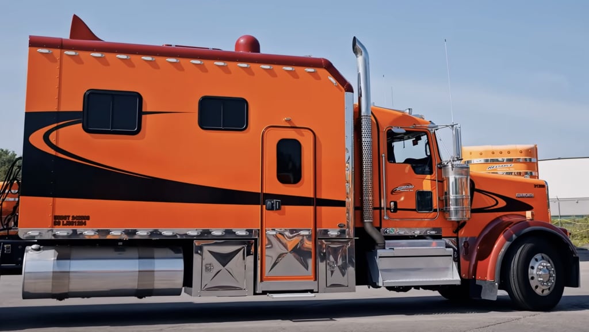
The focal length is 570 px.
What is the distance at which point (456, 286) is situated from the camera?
10.8 m

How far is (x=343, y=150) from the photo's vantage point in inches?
355

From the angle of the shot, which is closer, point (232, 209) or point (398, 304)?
point (232, 209)

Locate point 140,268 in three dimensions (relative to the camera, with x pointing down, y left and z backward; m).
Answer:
(1.46, 2.18, -8.09)

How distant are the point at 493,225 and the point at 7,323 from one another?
26.1 feet

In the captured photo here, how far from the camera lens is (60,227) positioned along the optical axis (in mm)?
7879

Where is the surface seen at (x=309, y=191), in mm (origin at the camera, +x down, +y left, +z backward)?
(398, -226, -8805)

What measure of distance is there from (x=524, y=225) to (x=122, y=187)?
256 inches

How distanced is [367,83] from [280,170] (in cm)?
204

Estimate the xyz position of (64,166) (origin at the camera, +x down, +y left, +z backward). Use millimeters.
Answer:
(8, 3191, -7945)

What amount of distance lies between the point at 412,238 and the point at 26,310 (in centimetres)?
678

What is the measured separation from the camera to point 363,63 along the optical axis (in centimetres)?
930

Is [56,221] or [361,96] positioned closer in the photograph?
[56,221]

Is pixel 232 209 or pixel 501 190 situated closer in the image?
pixel 232 209

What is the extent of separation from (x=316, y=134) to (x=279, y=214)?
54.7 inches

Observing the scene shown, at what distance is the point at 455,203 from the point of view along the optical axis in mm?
9555

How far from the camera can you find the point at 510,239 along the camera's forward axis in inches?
372

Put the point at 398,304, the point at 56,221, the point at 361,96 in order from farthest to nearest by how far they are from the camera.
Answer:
the point at 398,304, the point at 361,96, the point at 56,221

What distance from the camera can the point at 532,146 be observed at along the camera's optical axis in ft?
43.6

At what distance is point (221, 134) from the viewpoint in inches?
335

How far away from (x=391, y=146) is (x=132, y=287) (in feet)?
15.5

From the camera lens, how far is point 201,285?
835 cm

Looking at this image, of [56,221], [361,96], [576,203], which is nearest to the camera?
[56,221]
